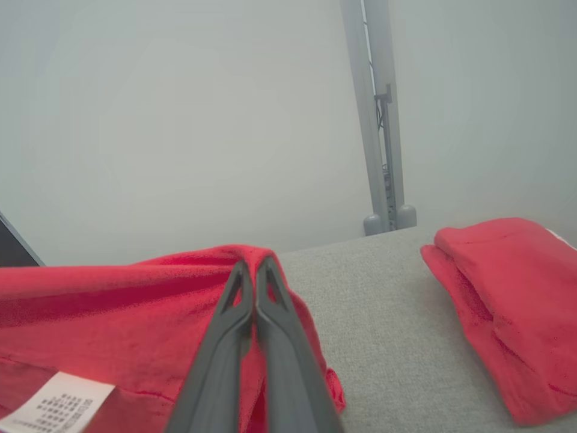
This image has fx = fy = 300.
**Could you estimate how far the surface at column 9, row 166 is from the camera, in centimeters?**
64.8 centimeters.

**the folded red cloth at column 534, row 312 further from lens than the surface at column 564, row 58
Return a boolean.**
False

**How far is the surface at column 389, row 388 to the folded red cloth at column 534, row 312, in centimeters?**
11.0 centimeters.

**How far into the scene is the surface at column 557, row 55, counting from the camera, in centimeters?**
54.5 centimeters.

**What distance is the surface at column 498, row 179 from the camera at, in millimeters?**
660 millimeters.

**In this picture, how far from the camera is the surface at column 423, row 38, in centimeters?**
53.7 centimeters.

